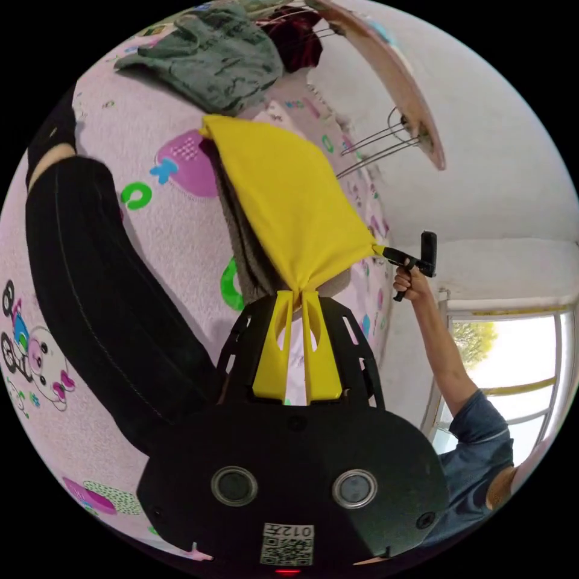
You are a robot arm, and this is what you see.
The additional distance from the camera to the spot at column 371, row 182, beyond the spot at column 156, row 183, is 736 millimetres.
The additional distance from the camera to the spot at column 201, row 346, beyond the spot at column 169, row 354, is 35 millimetres.
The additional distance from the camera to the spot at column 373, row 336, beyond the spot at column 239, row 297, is 531 millimetres.
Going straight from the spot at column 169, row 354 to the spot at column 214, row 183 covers 229 millimetres.
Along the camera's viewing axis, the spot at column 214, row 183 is 199 millimetres out.
